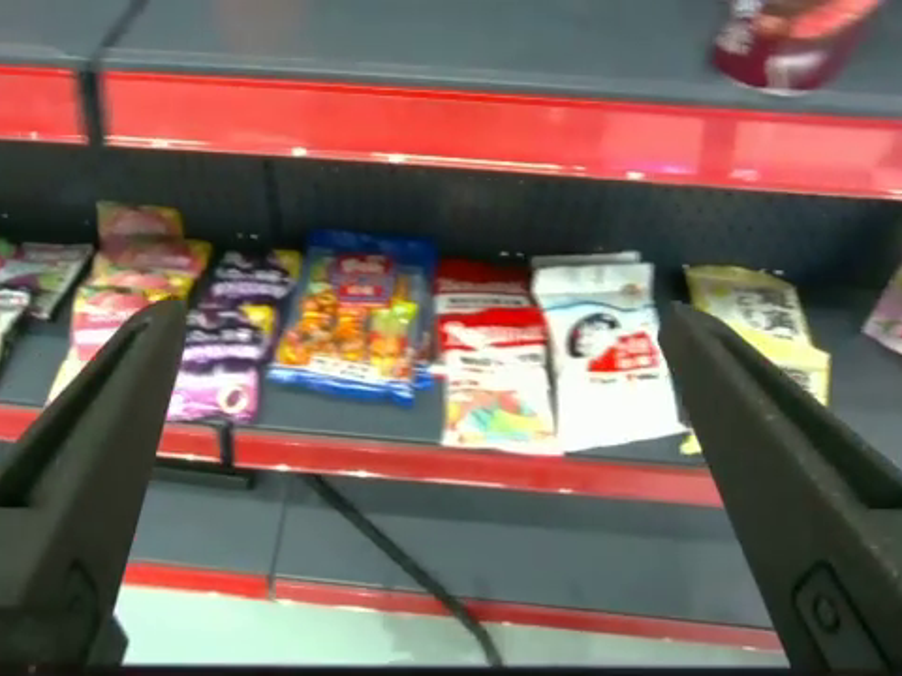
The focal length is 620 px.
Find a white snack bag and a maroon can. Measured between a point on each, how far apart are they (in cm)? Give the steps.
White snack bag: at (617, 404), depth ≈ 65.7 cm
Maroon can: at (788, 38), depth ≈ 30.5 cm
Difference across the image ≈ 22.0 cm
Depth difference = 65.7 − 30.5 = 35.2 cm
Distance = √(difference across the image² + depth difference²) = √(22.0² + 35.2²) = 41.5 cm
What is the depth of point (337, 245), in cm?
78.0
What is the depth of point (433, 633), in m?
0.983
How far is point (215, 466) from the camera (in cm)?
104.0
